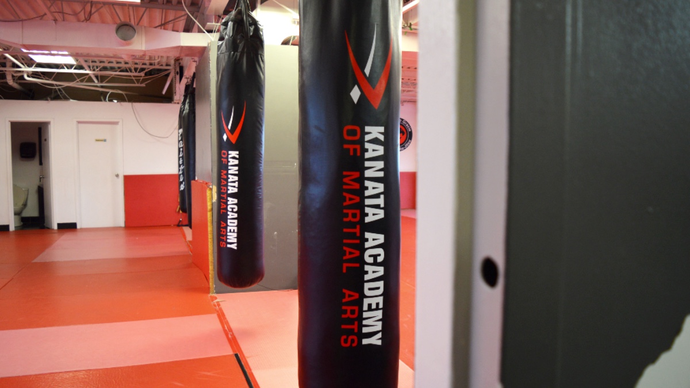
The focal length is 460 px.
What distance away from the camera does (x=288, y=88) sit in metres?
4.95

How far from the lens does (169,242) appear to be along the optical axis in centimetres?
830

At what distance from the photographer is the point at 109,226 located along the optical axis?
34.0 ft

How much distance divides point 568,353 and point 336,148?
40.4 inches

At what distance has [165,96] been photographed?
38.2 feet

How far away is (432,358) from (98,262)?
7.11 m

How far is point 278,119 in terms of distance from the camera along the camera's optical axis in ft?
16.2

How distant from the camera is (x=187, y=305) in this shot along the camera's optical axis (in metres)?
4.57

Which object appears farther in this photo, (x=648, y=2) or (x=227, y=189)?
(x=227, y=189)

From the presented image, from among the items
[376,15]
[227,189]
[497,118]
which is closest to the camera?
[497,118]

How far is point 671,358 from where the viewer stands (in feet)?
1.81

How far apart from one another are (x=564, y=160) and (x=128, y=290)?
549cm

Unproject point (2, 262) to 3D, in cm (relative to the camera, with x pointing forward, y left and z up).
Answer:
(665, 498, -99)

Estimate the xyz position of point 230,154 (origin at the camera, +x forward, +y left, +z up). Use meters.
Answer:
(3.19, 0.80, 0.27)

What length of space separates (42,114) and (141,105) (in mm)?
1954

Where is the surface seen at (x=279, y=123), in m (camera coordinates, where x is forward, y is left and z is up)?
(4.93, 0.71, 0.76)

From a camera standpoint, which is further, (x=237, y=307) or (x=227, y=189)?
(x=237, y=307)

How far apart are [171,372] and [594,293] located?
3066 mm

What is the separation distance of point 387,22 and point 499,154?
1180mm

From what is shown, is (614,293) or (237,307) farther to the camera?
(237,307)

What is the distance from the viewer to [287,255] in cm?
506

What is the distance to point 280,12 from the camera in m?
5.26

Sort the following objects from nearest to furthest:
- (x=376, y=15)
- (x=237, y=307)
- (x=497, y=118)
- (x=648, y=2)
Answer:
(x=497, y=118) < (x=648, y=2) < (x=376, y=15) < (x=237, y=307)
